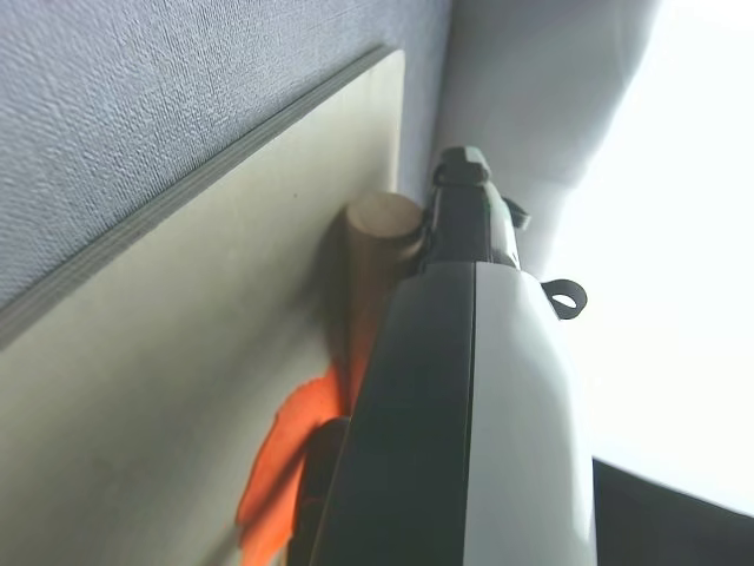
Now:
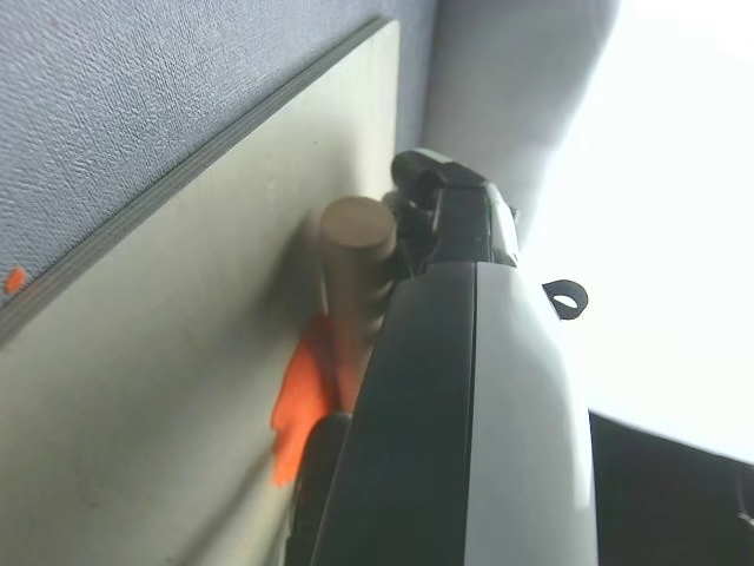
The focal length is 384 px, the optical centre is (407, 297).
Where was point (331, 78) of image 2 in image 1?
[317, 118]
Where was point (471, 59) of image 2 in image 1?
[484, 92]
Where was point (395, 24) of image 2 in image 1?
[399, 54]
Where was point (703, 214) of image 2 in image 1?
[731, 262]
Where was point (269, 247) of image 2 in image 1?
[229, 326]
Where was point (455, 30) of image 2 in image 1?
[467, 60]
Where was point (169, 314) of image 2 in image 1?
[67, 446]
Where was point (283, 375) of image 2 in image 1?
[252, 462]
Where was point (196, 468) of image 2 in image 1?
out of view
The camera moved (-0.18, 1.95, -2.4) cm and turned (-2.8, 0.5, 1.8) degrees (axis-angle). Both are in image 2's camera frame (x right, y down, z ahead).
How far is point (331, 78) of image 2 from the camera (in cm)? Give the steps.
Match in image 1: (317, 118)
Lens distortion: small
Corrected for the turn = (317, 118) rotated by (2.8, -0.5, -1.8) degrees = (305, 97)
Shift in x = 305 - 331 = -26 px
Pixels from centre = 305 - 407 = -102 px
Depth = (focal length * move right - pixels from centre * move ahead) / shift = (384 * (-0.18) - (-102) * (-2.4)) / (-26) = (-69.12 - 244.8) / (-26) = -313.92 / (-26) = 12.1 cm
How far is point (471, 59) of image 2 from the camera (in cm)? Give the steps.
Match in image 1: (484, 92)
Lens distortion: small
Corrected for the turn = (484, 92) rotated by (2.8, -0.5, -1.8) degrees = (476, 65)
Shift in y = 65 - 59 = 6 px, too small to triangulate
Depth ~ 24.8 cm
